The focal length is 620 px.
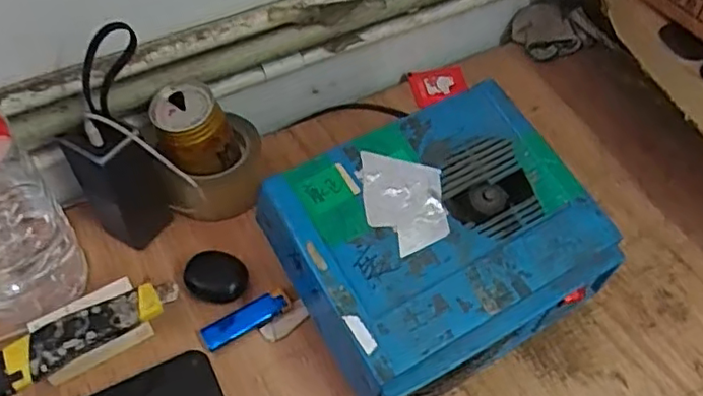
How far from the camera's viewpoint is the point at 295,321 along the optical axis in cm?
56.3

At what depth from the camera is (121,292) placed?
0.54 m

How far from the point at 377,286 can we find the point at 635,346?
0.812 feet

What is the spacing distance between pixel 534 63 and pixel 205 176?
0.44 metres

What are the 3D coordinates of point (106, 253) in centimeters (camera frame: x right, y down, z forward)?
(-23.9, 5.4, 60.7)

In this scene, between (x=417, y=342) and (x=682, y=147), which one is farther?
(x=682, y=147)

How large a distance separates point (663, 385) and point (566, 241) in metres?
0.16

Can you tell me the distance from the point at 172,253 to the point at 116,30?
0.22 metres

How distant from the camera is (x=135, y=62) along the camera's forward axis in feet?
1.82

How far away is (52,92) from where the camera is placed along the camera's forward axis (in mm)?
539

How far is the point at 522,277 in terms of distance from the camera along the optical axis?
469 mm

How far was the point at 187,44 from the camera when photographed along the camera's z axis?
1.861ft

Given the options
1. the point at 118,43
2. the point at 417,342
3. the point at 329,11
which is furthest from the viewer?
the point at 329,11

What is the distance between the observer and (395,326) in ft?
1.45

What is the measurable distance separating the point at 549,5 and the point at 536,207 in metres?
0.41

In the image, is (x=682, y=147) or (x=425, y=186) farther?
(x=682, y=147)

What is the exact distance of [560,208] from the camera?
0.50 meters

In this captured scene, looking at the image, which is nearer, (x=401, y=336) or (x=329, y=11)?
(x=401, y=336)

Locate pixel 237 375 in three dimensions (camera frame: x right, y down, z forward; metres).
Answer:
(-0.097, 0.150, 0.528)

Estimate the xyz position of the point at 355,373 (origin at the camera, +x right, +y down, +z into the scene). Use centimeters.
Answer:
(0.3, 12.8, 45.6)

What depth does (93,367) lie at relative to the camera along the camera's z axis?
528 millimetres

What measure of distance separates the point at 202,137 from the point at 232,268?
0.404ft

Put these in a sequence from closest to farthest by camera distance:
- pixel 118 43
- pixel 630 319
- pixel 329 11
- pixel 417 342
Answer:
pixel 417 342, pixel 118 43, pixel 630 319, pixel 329 11
